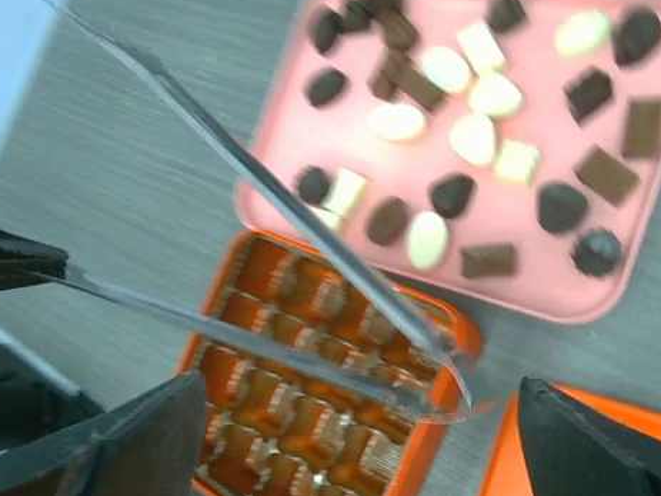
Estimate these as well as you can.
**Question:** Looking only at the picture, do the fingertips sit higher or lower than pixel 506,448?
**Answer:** higher

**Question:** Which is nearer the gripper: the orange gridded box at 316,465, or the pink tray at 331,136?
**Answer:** orange gridded box

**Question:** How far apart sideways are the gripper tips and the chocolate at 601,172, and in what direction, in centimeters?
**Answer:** right by 14.9

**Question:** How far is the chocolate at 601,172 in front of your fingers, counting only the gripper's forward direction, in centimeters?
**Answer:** 21.5

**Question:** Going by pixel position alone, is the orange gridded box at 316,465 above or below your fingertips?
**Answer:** below

